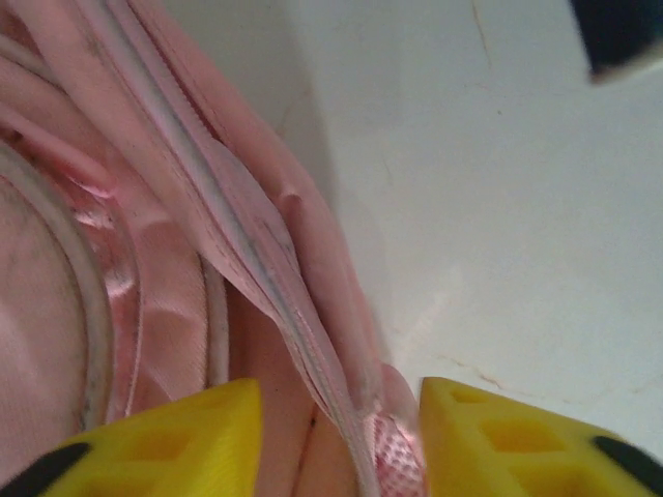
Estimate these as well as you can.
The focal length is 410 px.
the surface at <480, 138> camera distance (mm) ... 185
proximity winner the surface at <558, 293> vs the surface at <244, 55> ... surface at <244, 55>
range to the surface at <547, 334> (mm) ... 196
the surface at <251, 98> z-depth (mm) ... 162
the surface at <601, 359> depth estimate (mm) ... 204
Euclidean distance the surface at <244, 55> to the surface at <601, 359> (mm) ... 221
